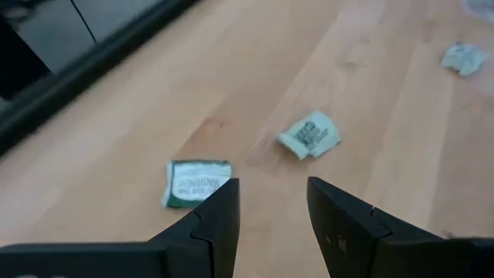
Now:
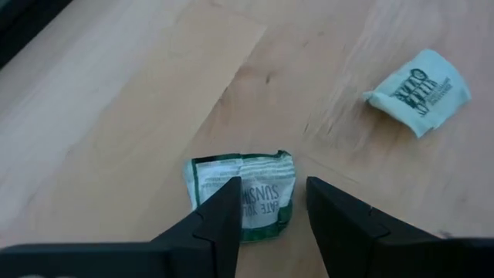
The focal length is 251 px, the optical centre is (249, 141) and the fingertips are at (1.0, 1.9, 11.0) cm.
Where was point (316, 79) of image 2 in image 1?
[249, 127]
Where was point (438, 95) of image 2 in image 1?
[321, 137]
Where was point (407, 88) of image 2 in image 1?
[303, 133]
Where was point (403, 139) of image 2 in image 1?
[299, 163]
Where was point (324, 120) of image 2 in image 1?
[251, 151]
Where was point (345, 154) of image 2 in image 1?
[264, 169]
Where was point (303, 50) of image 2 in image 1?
[244, 110]
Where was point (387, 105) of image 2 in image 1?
[287, 142]
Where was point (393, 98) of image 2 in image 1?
[294, 139]
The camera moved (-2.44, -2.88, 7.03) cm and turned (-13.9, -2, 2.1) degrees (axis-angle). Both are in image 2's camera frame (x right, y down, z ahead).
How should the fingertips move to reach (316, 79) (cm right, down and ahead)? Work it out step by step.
Same point in image 1: (249, 127)
Lens distortion: small
Without the rotation = (249, 127) rotated by (13.9, 2, -2.1) degrees = (256, 64)
Shift in x = 256 - 316 = -60 px
Pixels from centre = 256 - 249 = 7 px
Depth = (focal length * move right - pixels from centre * move ahead) / shift = (251 * (-2.44) - 7 * 7.03) / (-60) = (-612.44 - 49.21) / (-60) = -661.65 / (-60) = 11.0 cm
Right of the camera = (x - centre x) * depth / focal length = (316 - 249) * 11.0 / 251 = 2.9 cm
Down from the camera = (y - centre y) * depth / focal length = (79 - 141) * 11.0 / 251 = -2.7 cm
From the fingertips = (right, down, depth) - fingertips = (2.9, -2.7, 11.0) - (1.0, 1.9, 11.0) = (1.9, -4.6, 0.0) cm
Would the fingertips close on that exact spot? no
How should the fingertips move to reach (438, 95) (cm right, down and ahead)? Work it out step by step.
Same point in image 1: (321, 137)
Lens distortion: small
Without the rotation = (321, 137) rotated by (13.9, 2, -2.1) degrees = (332, 71)
Shift in x = 332 - 438 = -106 px
Pixels from centre = 332 - 249 = 83 px
Depth = (focal length * move right - pixels from centre * move ahead) / shift = (251 * (-2.44) - 83 * 7.03) / (-106) = (-612.44 - 583.49) / (-106) = -1195.93 / (-106) = 11.3 cm
Right of the camera: about 8.7 cm
Down from the camera: about -2.1 cm
From the fingertips = (right, down, depth) - fingertips = (8.7, -2.1, 11.3) - (1.0, 1.9, 11.0) = (7.7, -4.0, 0.3) cm
Would the fingertips close on that exact spot? no
